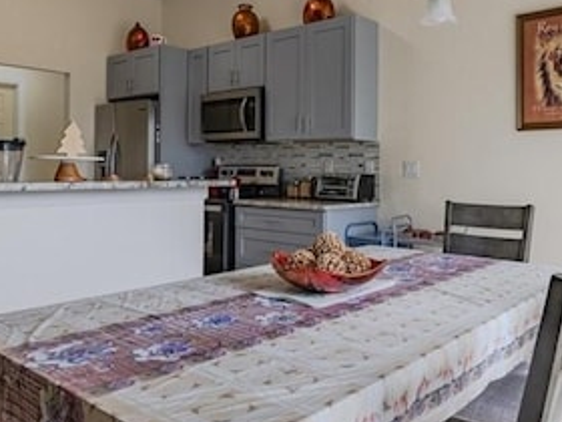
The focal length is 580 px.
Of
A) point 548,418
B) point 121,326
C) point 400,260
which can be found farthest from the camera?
point 400,260

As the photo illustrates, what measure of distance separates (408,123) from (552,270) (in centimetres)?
198

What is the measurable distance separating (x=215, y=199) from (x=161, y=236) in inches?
63.3

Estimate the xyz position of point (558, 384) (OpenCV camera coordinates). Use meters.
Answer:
(0.47, 0.29, 0.94)

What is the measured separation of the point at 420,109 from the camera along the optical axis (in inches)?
148

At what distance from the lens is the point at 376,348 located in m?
1.19

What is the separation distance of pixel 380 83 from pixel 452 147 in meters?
0.74

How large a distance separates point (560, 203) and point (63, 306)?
107 inches

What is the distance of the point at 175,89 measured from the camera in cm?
510

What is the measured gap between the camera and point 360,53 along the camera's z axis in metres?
3.85

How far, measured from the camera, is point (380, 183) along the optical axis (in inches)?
160

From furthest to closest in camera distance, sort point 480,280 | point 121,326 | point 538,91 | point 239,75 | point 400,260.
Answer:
point 239,75, point 538,91, point 400,260, point 480,280, point 121,326

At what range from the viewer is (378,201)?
4080 millimetres

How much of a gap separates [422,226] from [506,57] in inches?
47.9

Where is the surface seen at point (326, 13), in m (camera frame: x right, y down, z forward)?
(0.34, -1.43, 4.08)

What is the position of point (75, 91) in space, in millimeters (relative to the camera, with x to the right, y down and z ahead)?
(-1796, -1084, 5344)

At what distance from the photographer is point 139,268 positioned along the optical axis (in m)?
2.97

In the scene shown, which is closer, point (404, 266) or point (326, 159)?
point (404, 266)

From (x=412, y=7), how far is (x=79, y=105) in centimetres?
315

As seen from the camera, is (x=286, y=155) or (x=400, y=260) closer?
(x=400, y=260)

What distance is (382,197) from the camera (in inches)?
160

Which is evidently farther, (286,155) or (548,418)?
(286,155)

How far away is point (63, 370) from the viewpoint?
3.63 ft
